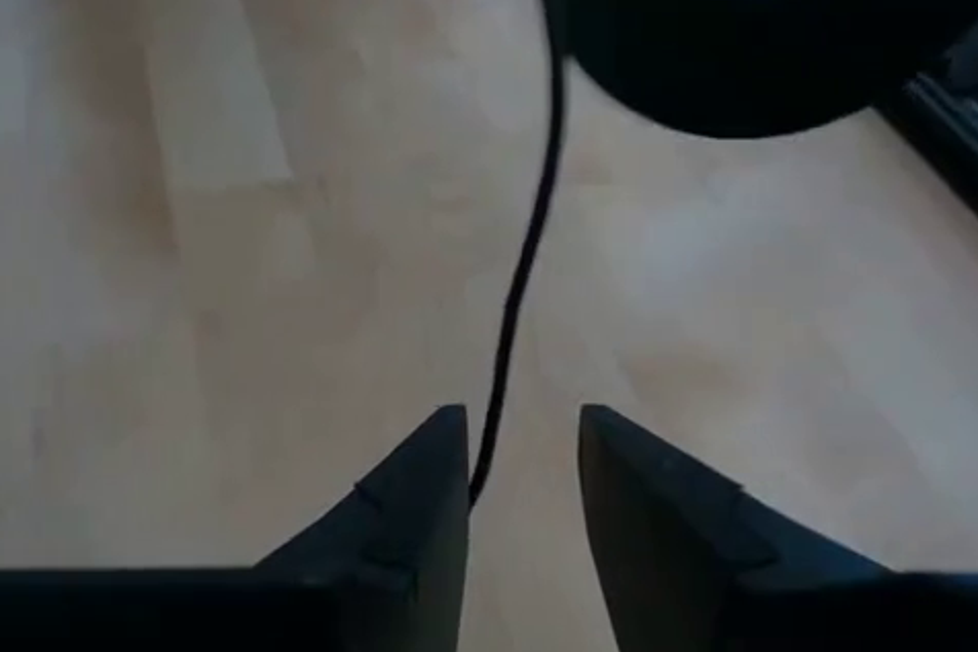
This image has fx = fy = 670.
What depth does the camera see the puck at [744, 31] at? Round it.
around 4 inches
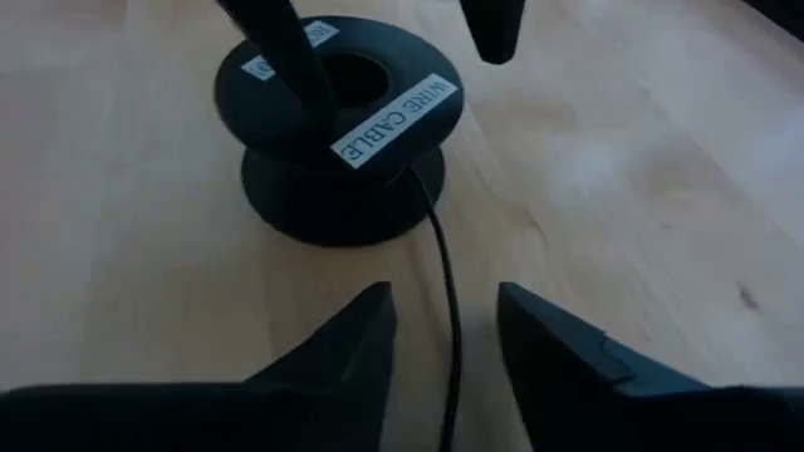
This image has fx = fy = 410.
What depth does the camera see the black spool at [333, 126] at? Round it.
around 4 inches
